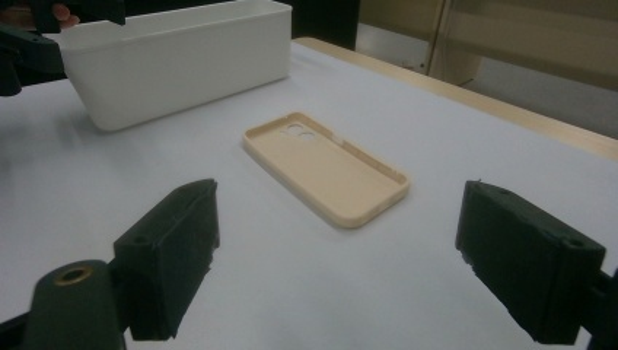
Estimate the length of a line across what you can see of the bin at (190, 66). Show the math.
Real size ≈ 25.5 cm
Opposite edges: (70, 81), (289, 48)
Apparent size = sqrt((289 - 70)^2 + (81 - 48)^2) = 221 px
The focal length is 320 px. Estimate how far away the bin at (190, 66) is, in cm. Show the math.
Depth = focal length * real size / apparent size = 320 * 25.5 / 221 = 36.9 cm
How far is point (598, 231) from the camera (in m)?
0.236
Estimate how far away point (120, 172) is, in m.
0.298
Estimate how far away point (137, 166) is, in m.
0.306
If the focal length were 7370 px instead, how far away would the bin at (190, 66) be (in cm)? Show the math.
Depth = focal length * real size / apparent size = 7370 * 25.5 / 221 = 850.4 cm
